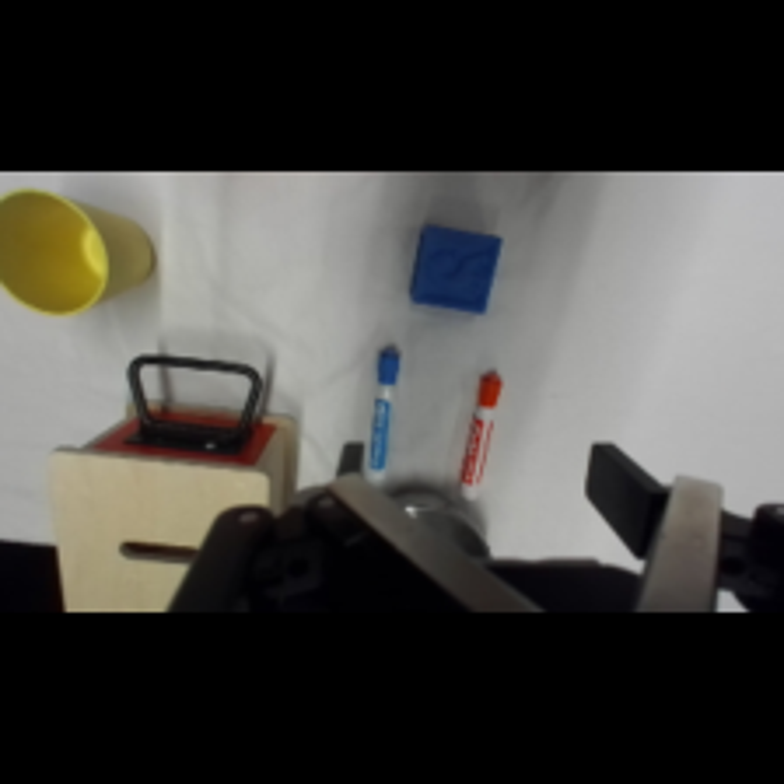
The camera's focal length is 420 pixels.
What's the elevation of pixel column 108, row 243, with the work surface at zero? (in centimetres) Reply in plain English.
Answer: Its height is 6.9 cm.
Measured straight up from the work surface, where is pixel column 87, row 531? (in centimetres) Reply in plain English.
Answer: Its height is 10.6 cm.
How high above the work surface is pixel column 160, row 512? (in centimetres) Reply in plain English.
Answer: It's 10.6 cm up.
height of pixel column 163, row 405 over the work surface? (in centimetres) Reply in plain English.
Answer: It's 0.0 cm up.
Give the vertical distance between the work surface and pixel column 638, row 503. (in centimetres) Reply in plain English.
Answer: It's 26.0 cm up.
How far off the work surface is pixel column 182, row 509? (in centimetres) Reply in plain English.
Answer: It's 10.5 cm up.
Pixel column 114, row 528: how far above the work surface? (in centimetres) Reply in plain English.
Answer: It's 10.6 cm up.
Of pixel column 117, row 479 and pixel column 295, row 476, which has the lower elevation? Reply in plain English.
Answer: Pixel column 295, row 476 is lower.
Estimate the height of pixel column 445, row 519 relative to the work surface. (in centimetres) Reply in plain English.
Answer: Its height is 4.2 cm.
